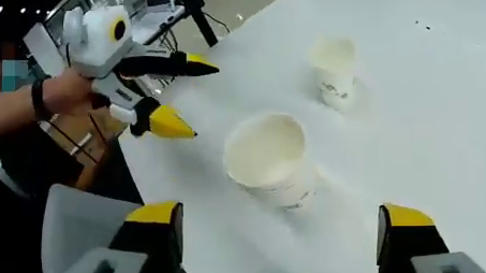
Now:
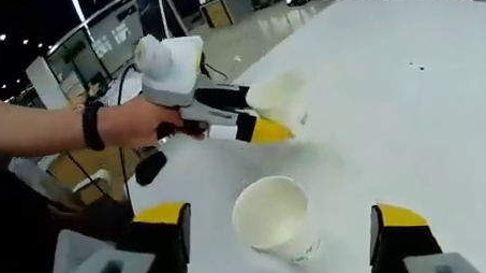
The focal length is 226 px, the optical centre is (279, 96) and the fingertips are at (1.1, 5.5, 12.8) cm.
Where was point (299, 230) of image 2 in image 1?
[295, 171]
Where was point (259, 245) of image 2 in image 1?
[248, 183]
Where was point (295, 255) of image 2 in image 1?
[289, 201]
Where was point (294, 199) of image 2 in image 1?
[291, 136]
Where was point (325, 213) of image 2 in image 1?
[323, 163]
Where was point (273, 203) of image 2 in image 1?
[268, 139]
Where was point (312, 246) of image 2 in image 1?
[308, 192]
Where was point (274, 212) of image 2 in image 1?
[268, 149]
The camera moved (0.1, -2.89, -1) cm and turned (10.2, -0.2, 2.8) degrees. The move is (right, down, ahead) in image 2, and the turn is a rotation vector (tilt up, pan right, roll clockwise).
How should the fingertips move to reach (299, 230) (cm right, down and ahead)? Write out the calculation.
In image 1: (295, 171)
Lens distortion: too large to triangulate
Depth ≈ 16.8 cm
Right of the camera ≈ 1.7 cm
Down from the camera ≈ 11.5 cm
Offset = (right, down, depth) - fingertips = (1.7, 11.5, 16.8) - (1.1, 5.5, 12.8) = (0.6, 6.0, 4.0) cm
Between the fingers? no
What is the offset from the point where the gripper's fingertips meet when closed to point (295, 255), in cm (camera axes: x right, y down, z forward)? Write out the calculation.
In image 1: (289, 201)
Lens distortion: too large to triangulate
Depth ≈ 18.9 cm
Right of the camera ≈ 1.6 cm
Down from the camera ≈ 16.2 cm
Offset = (right, down, depth) - fingertips = (1.6, 16.2, 18.9) - (1.1, 5.5, 12.8) = (0.5, 10.7, 6.1) cm
Between the fingers? no
